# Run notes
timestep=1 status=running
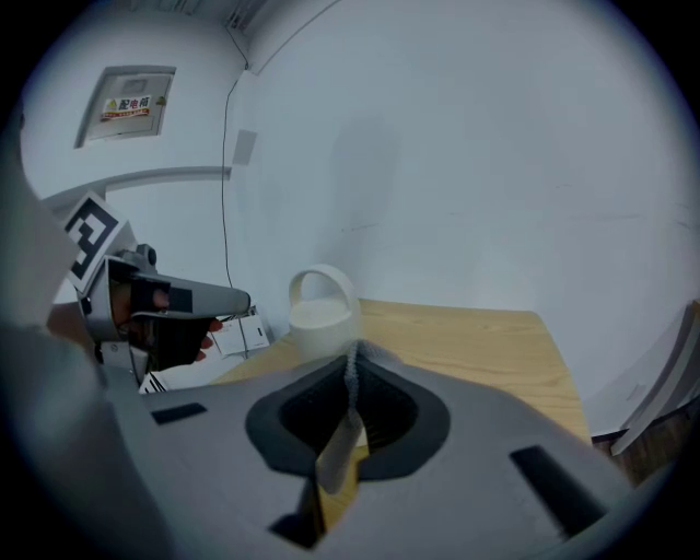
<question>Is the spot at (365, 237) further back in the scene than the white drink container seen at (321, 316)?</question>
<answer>yep</answer>
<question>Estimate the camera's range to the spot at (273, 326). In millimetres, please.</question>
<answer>Maybe 1041 mm.</answer>
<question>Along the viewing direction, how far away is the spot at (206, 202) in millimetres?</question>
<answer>Roughly 645 mm.</answer>
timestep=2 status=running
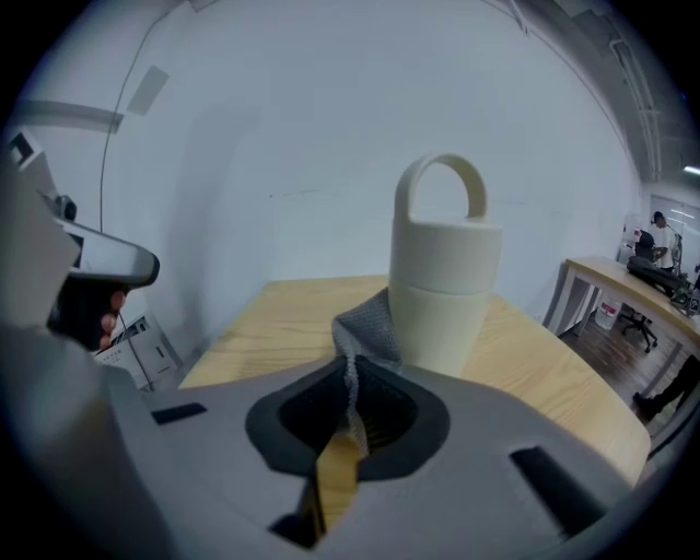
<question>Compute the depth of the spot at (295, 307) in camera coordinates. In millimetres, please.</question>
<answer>Estimated at 324 mm.</answer>
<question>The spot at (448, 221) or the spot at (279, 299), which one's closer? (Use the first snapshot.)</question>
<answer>The spot at (448, 221).</answer>
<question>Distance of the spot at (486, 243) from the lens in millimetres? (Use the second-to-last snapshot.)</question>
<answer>307 mm or so.</answer>
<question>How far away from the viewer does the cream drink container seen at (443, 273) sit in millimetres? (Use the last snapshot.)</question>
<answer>Roughly 61 mm from the viewpoint.</answer>
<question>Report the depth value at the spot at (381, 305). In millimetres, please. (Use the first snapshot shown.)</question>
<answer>I'd estimate 485 mm.</answer>
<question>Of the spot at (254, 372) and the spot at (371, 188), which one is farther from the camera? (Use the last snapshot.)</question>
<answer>It's the spot at (371, 188).</answer>
